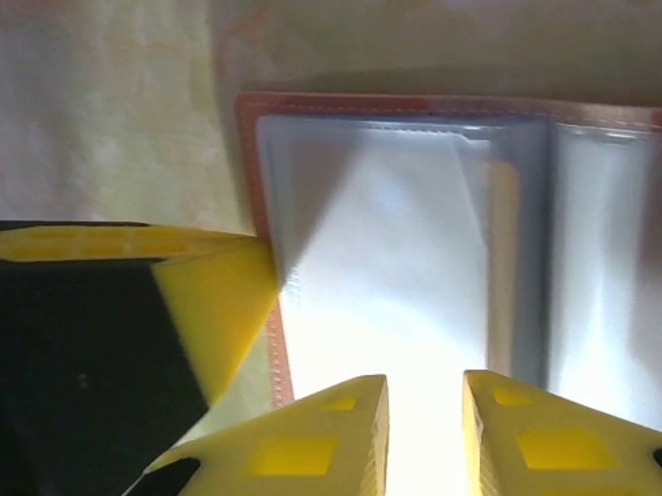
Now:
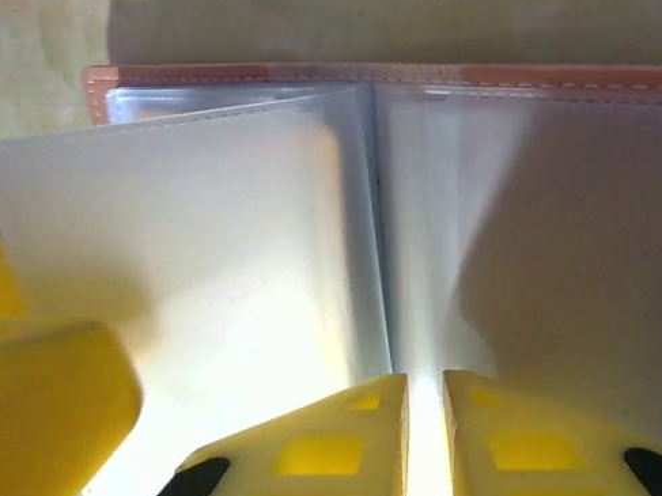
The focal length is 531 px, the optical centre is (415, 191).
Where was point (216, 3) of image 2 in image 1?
[393, 71]
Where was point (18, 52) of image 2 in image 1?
[162, 92]
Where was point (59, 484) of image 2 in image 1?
moved
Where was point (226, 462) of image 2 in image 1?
on the gripper
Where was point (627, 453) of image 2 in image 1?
on the gripper
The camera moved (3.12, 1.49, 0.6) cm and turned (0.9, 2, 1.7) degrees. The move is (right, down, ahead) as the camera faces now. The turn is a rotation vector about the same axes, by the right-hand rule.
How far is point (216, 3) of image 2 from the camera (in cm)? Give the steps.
Match in image 1: (393, 71)
Lens distortion: small
With the camera's turn undone = (393, 71) rotated by (-0.9, -2, -1.7) degrees = (371, 80)
Shift in x = 371 − 216 = 155 px
Pixels from centre = 371 − 415 = -44 px
Depth = (focal length × move right − pixels from centre × move ahead) ÷ shift = (531 × 3.12 − (-44) × 0.6) ÷ 155 = (1656.72 − (-26.4)) ÷ 155 = 1683.12 ÷ 155 = 10.9 cm
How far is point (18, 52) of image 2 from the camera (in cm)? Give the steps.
Match in image 1: (162, 92)
Lens distortion: small
With the camera's turn undone = (162, 92) rotated by (-0.9, -2, -1.7) degrees = (137, 107)
Shift in x = 137 − 18 = 119 px
Pixels from centre = 137 − 415 = -278 px
Depth = (focal length × move right − pixels from centre × move ahead) ÷ shift = (531 × 3.12 − (-278) × 0.6) ÷ 119 = (1656.72 − (-166.8)) ÷ 119 = 1823.52 ÷ 119 = 15.3 cm
